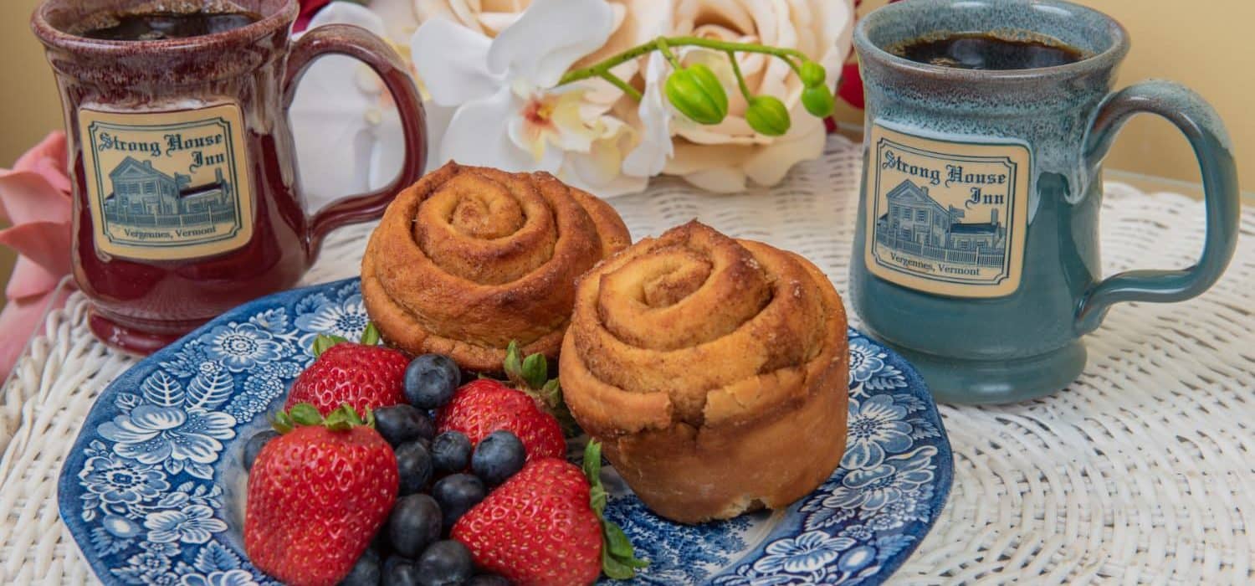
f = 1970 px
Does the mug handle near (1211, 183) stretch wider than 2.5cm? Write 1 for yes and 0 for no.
1

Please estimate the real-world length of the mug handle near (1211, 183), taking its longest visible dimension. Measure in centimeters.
6.8

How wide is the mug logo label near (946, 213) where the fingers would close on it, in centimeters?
5.5

